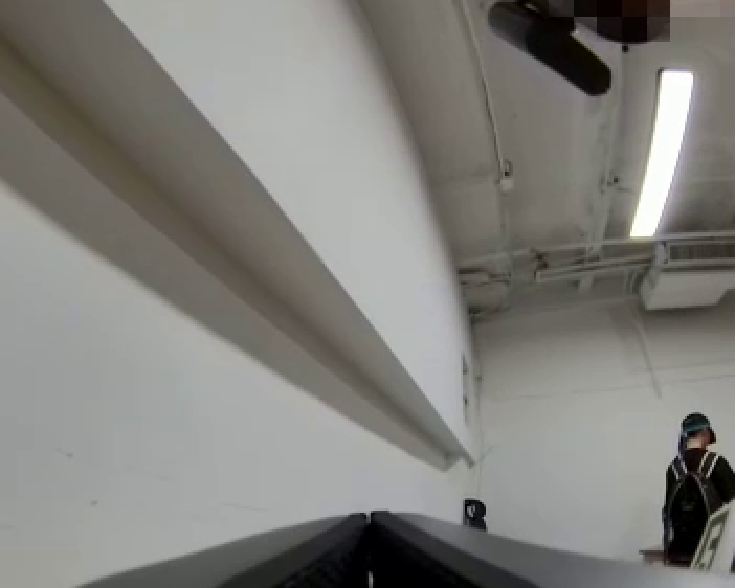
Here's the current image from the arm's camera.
how much farther the spot at (511, 356) is than the wall at (331, 476)	238.9 cm.
further back: the spot at (604, 145) or the spot at (509, 350)	The spot at (509, 350).
the spot at (246, 507) distance from viewpoint	46.5 cm.
depth to the spot at (273, 151)	50.2 cm.
far object the spot at (105, 381) vs the spot at (361, 448)	The spot at (361, 448).
